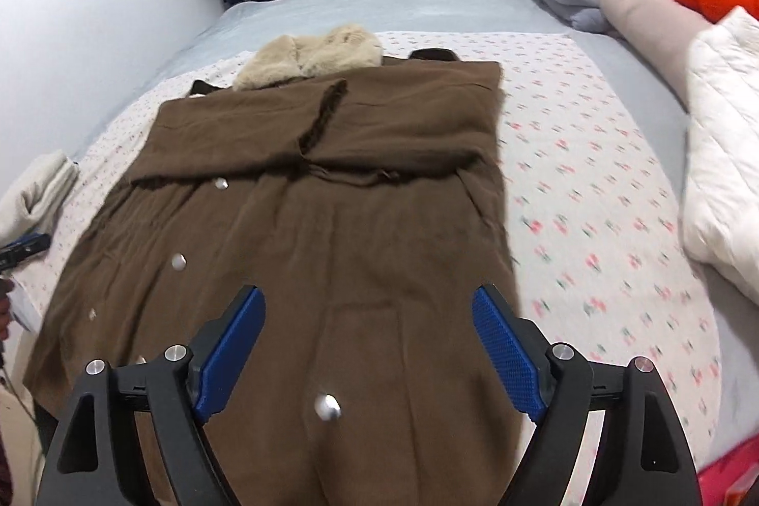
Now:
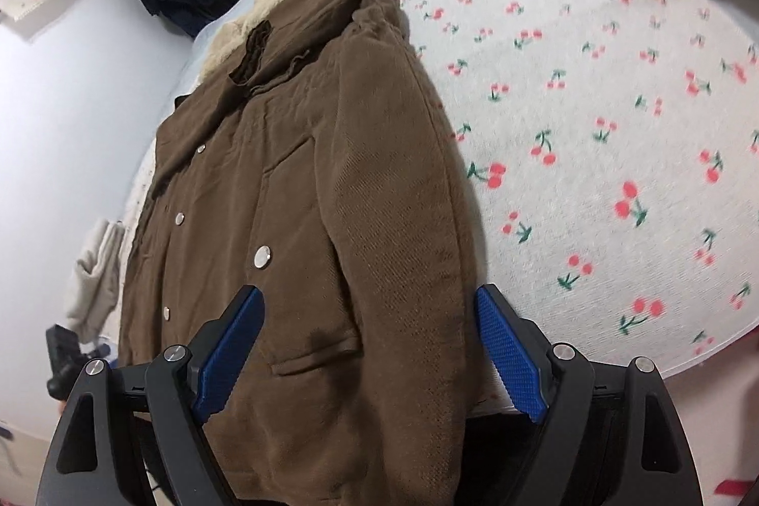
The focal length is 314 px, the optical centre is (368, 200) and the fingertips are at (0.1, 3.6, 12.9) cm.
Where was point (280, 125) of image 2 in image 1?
[355, 259]
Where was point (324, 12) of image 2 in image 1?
[432, 149]
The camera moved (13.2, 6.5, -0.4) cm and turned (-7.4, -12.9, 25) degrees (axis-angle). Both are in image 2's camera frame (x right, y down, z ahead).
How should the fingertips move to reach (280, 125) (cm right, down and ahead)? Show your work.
In image 1: (355, 259)
Lens distortion: small
With the camera's turn undone = (355, 259) rotated by (7.4, 12.9, -25) degrees = (442, 204)
Disparity in x = 442 - 280 = 162 px
Pixels from centre = 442 - 368 = 74 px
Depth = (focal length · move right - pixels from centre · move ahead) / disparity = (314 · 13.2 - 74 · (-0.4)) / 162 = (4144.8 - (-29.6)) / 162 = 4174.4 / 162 = 25.8 cm
Right of the camera ≈ -7.7 cm
Down from the camera ≈ -6.4 cm
Offset = (right, down, depth) - fingertips = (-7.7, -6.4, 25.8) - (0.1, 3.6, 12.9) = (-7.8, -10.0, 12.9) cm
Would the fingertips close on that exact spot? no
